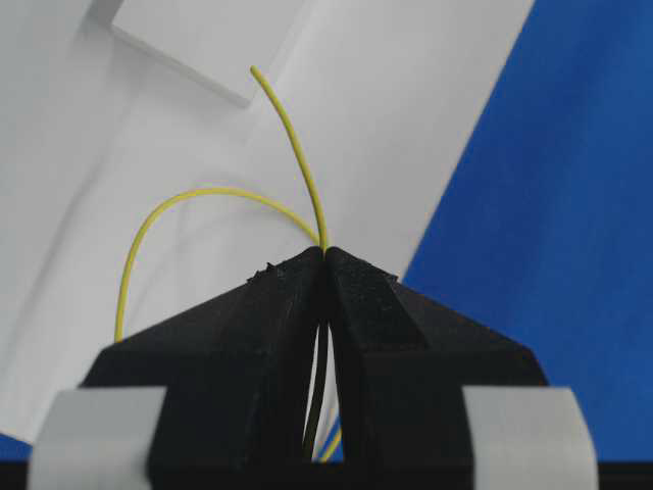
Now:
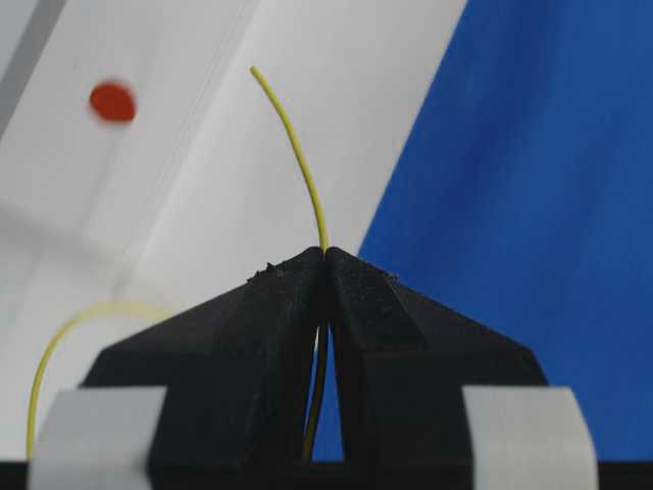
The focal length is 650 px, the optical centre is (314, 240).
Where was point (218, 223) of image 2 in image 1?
[341, 81]
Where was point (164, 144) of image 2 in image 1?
out of view
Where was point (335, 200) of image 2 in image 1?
[455, 69]
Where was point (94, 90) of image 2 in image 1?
out of view
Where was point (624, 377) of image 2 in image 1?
out of view
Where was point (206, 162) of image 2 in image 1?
[332, 19]
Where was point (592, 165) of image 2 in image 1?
out of view
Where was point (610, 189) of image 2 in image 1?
out of view
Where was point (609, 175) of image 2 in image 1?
out of view
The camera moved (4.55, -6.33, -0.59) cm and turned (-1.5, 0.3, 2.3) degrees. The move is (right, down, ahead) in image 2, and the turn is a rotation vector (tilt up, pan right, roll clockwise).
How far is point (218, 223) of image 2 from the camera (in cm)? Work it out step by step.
Match in image 1: (341, 81)
Lens distortion: small
With the camera's turn undone = (341, 81) rotated by (1.5, -0.3, -2.3) degrees = (331, 62)
Shift in y = 62 - 223 = -161 px
Pixels from centre = 62 - 240 = -178 px
Depth = (focal length * move down - pixels from centre * move ahead) / shift = (650 * (-6.33) - (-178) * (-0.59)) / (-161) = (-4114.5 - 105.02) / (-161) = -4219.52 / (-161) = 26.2 cm
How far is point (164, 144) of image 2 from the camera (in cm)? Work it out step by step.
Match in image 1: out of view, so can't triangulate
Estimated depth ≈ 24.0 cm
